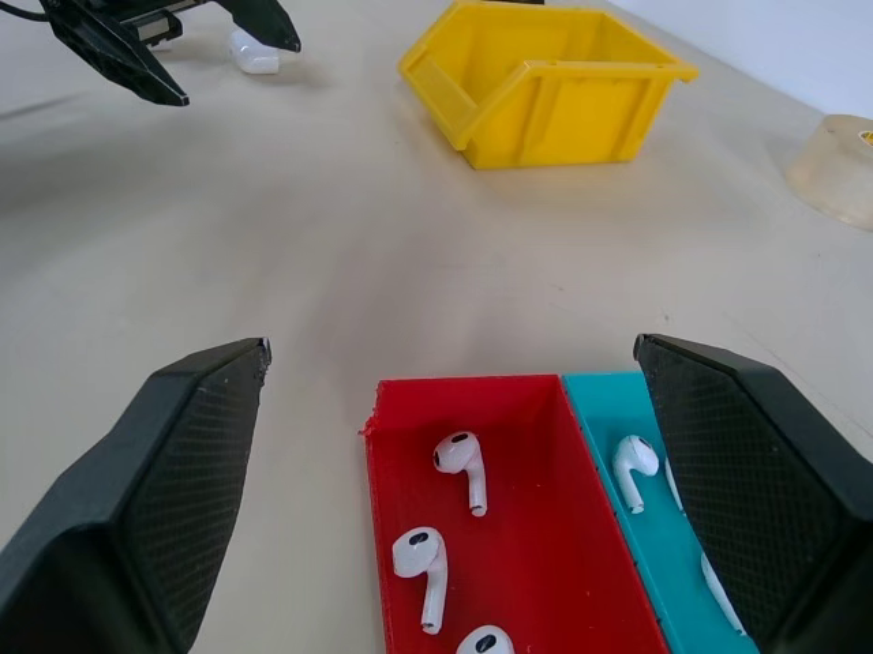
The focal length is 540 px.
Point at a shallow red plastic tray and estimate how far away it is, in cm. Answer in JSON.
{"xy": [540, 568], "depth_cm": 19.9}
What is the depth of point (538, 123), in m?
0.38
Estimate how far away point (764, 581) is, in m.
0.07
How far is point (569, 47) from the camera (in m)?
0.48
